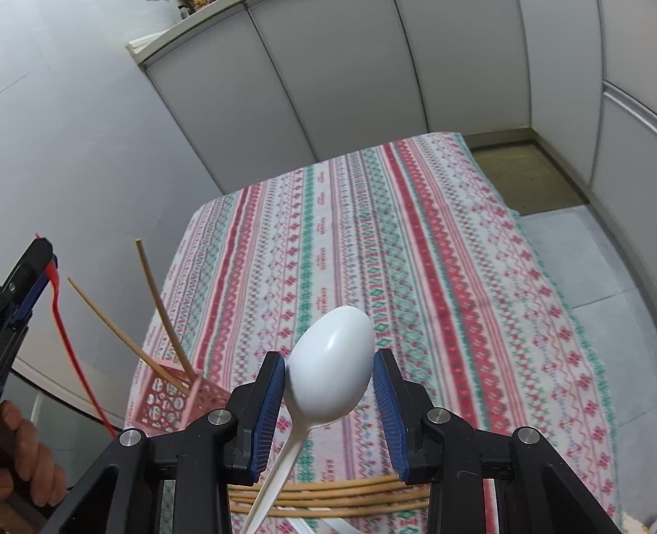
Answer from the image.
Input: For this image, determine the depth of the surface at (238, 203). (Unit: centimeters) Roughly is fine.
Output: 50 cm.
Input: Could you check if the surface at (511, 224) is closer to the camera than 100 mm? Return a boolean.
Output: false
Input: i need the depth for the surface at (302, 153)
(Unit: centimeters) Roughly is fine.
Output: Looks like 93 cm.
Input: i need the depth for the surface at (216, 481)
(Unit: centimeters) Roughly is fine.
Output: I'd estimate 5 cm.
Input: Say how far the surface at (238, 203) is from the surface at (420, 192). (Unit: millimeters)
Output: Close to 336 mm.
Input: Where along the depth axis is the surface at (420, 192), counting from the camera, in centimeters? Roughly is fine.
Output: I'd say 35 cm.
